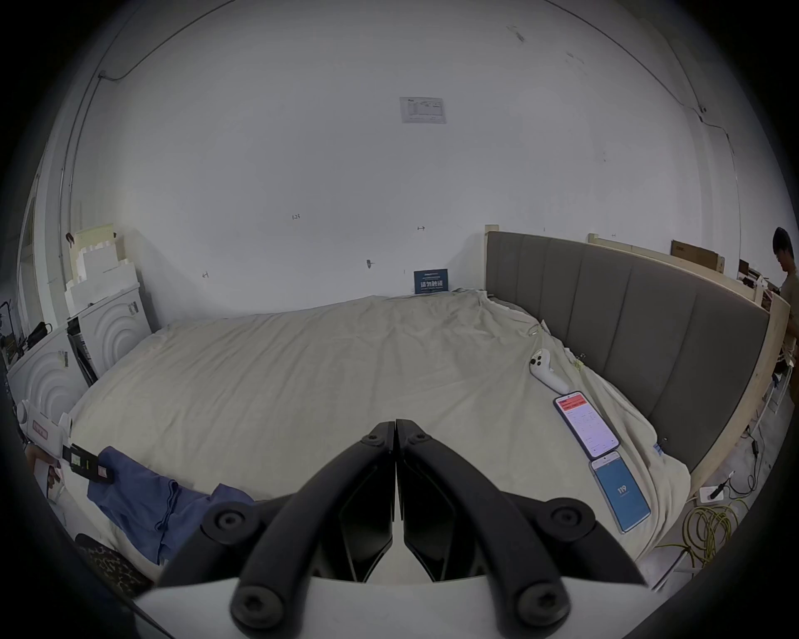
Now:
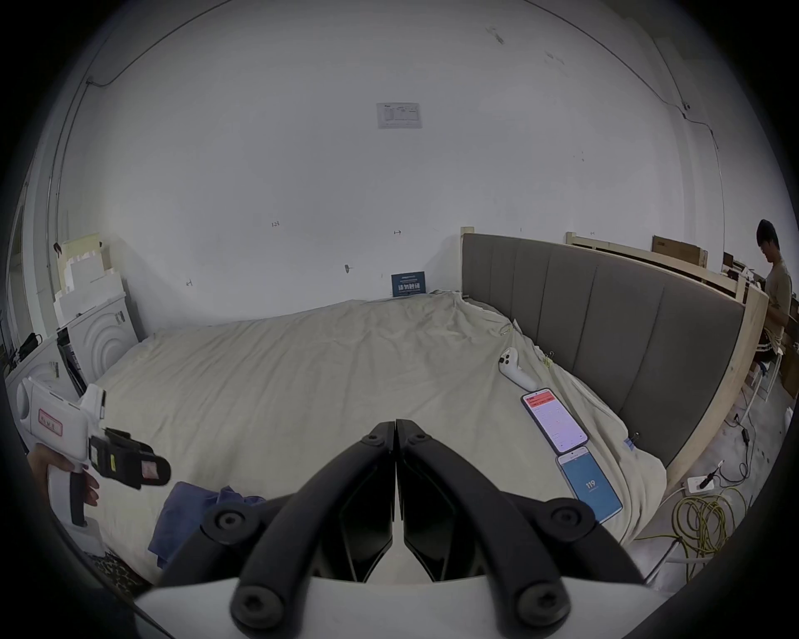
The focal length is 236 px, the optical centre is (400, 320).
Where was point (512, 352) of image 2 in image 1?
[545, 353]
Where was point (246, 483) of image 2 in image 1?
[264, 482]
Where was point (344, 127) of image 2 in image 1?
[368, 120]
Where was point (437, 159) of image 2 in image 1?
[461, 155]
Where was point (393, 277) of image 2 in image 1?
[416, 274]
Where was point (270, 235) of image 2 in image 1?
[291, 228]
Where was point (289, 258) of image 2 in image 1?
[310, 251]
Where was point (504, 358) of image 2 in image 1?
[536, 360]
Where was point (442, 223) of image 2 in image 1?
[466, 220]
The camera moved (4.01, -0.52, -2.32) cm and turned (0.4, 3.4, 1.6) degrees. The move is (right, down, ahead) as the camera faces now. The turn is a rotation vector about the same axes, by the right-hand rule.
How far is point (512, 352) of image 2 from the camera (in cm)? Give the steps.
In image 1: (545, 353)
Lens distortion: too large to triangulate
Estimated depth ~ 52.4 cm
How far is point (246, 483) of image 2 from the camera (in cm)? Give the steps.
In image 1: (264, 482)
Lens distortion: too large to triangulate
Estimated depth ~ 29.7 cm
